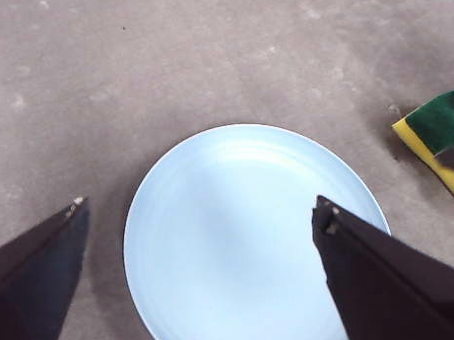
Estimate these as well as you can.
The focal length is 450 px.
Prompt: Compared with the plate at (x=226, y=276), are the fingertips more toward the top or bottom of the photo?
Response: top

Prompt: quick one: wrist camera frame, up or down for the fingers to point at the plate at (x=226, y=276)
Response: down

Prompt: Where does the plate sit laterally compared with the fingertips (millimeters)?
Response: 19 to the right

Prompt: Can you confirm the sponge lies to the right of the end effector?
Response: yes

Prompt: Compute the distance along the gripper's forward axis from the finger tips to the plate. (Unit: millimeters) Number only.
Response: 163

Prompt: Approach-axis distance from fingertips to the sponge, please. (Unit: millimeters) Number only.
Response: 256

